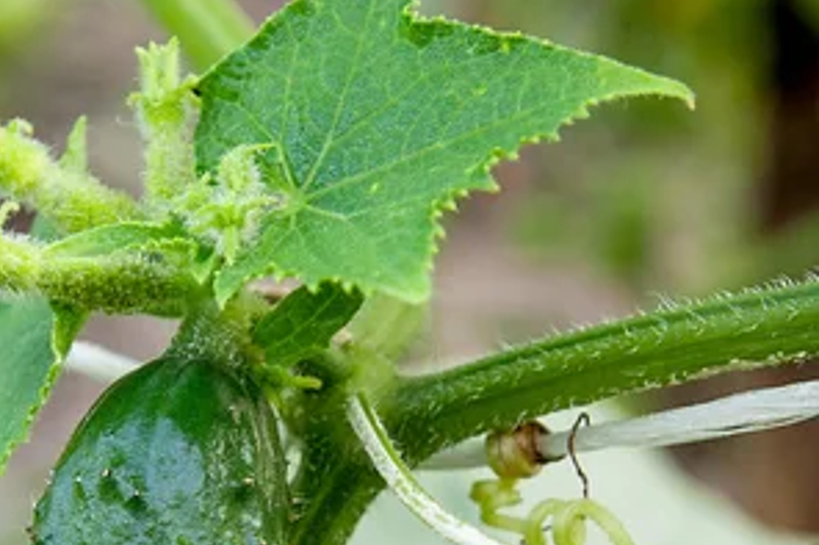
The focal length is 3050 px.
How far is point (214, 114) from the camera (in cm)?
37.5
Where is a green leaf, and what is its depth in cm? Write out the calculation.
Location: (385, 120)
Opposite edges: (208, 170), (673, 81)
Size in the image = √((673 - 208)² + (170 - 81)²) = 473 px
Physical size ≈ 5.6 cm
Distance from the camera = focal length · physical size / size in the image = 3050 · 5.6 / 473 = 36.1 cm
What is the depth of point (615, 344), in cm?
38.6
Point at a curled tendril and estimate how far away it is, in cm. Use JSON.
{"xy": [563, 527], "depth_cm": 41.0}
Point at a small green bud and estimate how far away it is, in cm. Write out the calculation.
Location: (164, 123)
Opposite edges: (161, 45), (167, 203)
Size in the image = √((167 - 161)² + (203 - 45)²) = 158 px
Physical size ≈ 2.0 cm
Distance from the camera = focal length · physical size / size in the image = 3050 · 2.0 / 158 = 38.6 cm
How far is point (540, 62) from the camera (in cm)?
35.3
